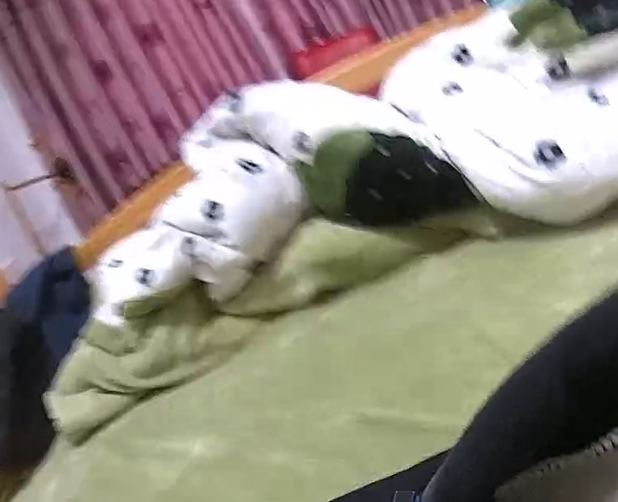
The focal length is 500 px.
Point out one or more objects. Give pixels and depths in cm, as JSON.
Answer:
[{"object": "white spotted duvet", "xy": [516, 104], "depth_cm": 46.2}]

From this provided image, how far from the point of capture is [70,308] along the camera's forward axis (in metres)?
0.947

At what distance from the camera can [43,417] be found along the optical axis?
852mm

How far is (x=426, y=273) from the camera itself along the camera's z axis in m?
0.490

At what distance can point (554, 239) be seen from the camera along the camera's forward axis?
418 mm

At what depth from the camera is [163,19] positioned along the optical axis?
209.0cm

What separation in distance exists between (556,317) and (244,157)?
41.1 centimetres

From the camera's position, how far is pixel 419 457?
0.858ft

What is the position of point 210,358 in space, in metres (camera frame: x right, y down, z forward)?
(-0.126, 0.128, 0.616)

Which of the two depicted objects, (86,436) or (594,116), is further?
(86,436)

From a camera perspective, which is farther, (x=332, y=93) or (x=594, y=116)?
(x=332, y=93)

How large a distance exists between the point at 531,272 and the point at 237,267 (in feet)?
1.087

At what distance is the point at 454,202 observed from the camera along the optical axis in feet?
1.609

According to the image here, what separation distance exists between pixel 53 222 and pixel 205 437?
229.6cm

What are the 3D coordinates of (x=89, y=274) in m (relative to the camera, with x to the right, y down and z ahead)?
(-0.455, 0.020, 0.967)

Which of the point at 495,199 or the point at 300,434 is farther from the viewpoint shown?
the point at 495,199

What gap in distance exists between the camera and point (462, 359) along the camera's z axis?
1.062 feet

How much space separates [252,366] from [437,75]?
0.395 metres
